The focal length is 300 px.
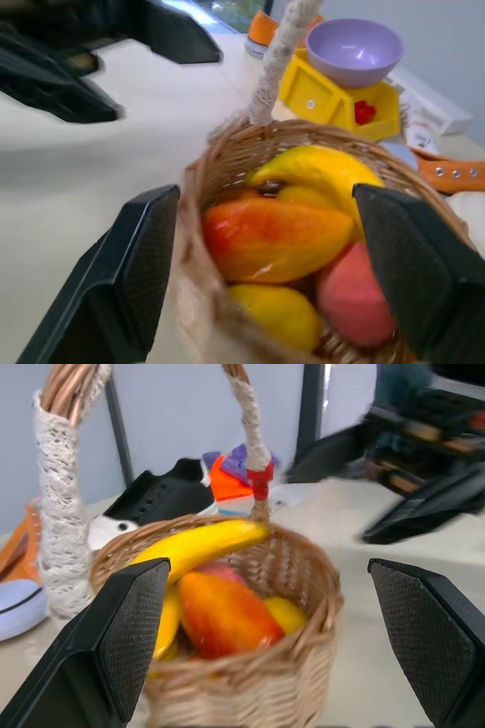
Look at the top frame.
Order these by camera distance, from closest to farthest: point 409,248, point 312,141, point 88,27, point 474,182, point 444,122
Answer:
point 409,248, point 88,27, point 312,141, point 474,182, point 444,122

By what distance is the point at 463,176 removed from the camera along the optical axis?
14.40 inches

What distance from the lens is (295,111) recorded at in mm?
479

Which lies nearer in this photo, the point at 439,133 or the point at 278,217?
the point at 278,217

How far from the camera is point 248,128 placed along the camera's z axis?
225 mm

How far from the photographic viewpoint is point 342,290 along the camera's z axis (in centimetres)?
19.8

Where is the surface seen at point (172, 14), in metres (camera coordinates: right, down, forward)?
(-0.037, -0.095, 0.168)

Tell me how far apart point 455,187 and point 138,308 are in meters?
0.42

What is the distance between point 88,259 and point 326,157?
0.18 meters

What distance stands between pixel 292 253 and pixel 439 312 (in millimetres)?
123

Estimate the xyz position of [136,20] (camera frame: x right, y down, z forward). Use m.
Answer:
(-0.061, -0.096, 0.176)

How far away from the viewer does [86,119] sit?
0.438ft

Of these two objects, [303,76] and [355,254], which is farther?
[303,76]

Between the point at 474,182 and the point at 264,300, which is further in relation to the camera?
the point at 474,182

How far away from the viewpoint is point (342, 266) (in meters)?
0.20

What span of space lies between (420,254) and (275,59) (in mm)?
142

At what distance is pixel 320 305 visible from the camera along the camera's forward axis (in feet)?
0.69

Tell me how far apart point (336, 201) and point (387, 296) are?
0.14 m

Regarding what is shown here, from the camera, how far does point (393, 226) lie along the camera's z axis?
0.256 feet

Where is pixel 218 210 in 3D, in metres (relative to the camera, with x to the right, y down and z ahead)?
(-0.012, 0.017, 0.185)

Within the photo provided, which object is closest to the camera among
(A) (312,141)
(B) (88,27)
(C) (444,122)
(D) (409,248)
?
(D) (409,248)

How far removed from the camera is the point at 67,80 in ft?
0.39

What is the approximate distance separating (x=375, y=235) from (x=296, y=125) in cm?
16.7
